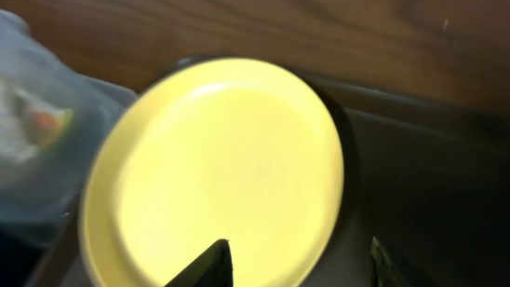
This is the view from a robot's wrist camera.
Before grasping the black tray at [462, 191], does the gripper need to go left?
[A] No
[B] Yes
A

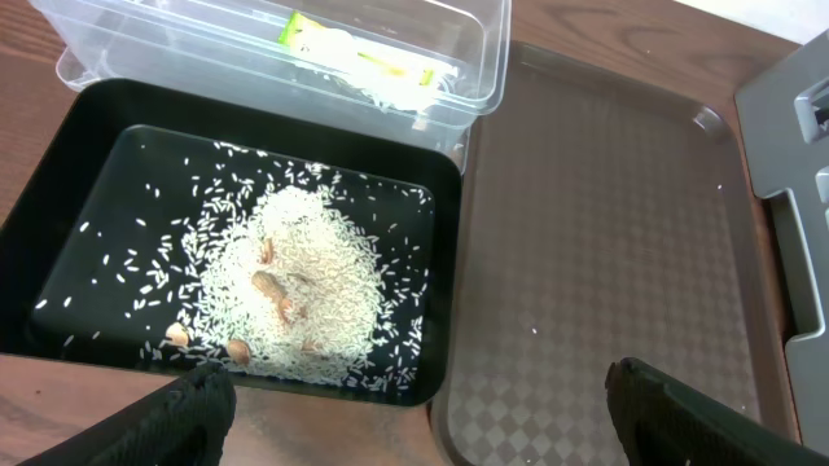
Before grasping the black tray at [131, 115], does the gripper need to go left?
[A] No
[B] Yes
B

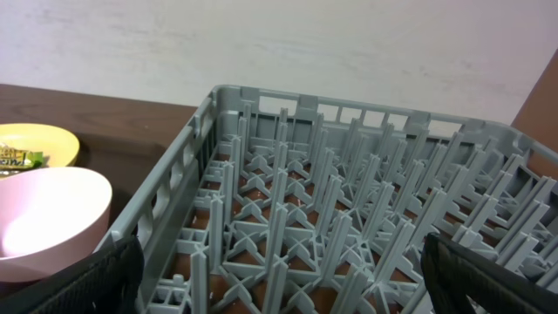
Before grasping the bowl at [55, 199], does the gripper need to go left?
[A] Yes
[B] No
A

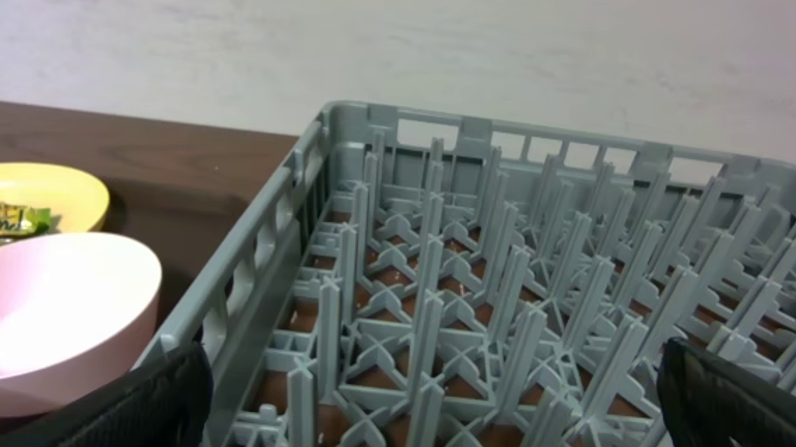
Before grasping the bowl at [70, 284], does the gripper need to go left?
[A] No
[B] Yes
B

